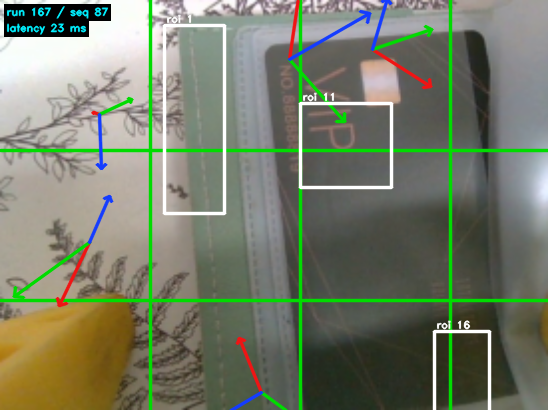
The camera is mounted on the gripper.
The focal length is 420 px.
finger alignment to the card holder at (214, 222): left: 1.1 inches, up: 0.7 inches
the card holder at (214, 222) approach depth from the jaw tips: 0.3 inches
